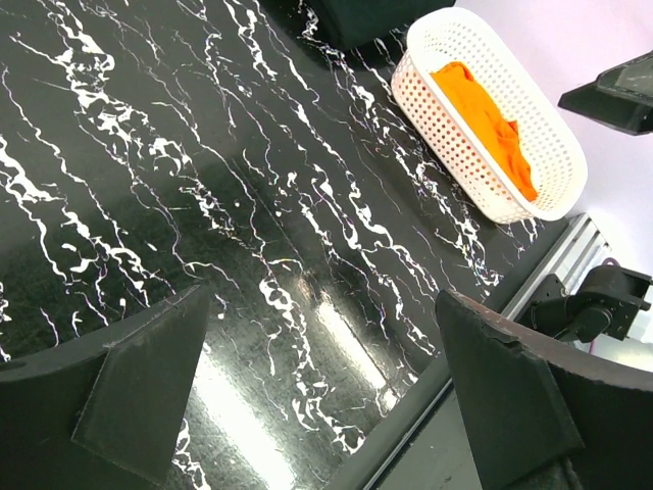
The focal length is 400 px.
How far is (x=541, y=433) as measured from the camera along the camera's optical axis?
0.080m

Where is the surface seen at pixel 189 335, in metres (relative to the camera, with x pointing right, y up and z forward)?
(-0.046, -0.028, 0.130)

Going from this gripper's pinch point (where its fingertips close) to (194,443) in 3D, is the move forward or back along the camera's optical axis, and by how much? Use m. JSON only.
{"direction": "forward", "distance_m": 0.200}

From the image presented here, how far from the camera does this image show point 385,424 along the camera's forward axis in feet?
1.439

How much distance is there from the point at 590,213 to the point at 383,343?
1.899 feet

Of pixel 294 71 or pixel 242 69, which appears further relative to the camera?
pixel 294 71

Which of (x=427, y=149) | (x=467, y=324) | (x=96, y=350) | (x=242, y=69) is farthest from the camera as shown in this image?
(x=427, y=149)

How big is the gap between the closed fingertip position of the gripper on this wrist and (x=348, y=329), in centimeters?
31.7

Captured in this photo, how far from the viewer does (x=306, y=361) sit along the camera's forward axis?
421 millimetres

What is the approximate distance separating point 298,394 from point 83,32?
17.82 inches

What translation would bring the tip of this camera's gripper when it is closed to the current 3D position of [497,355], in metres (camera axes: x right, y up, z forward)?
(0.045, -0.008, -0.048)

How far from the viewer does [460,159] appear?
1.926 ft

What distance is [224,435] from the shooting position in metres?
0.362

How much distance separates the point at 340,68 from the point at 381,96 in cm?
7.5

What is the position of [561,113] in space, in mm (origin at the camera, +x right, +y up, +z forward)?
(427, 247, 720)

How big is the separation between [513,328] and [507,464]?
3.4 cm

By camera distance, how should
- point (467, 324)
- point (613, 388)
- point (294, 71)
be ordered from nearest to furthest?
1. point (613, 388)
2. point (467, 324)
3. point (294, 71)

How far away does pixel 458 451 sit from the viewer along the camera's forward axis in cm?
46.5

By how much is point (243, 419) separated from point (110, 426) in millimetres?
316

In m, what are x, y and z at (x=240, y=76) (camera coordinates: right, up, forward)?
(-0.112, 0.221, 0.506)

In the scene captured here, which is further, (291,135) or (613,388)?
(291,135)

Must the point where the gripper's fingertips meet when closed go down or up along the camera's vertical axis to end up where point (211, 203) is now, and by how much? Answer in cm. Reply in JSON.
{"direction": "up", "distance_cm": 6.8}

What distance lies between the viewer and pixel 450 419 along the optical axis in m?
0.476

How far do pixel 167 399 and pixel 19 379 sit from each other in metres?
0.058

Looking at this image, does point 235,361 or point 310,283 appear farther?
point 310,283

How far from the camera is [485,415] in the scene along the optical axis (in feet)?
0.355

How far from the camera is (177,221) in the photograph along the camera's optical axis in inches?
16.06
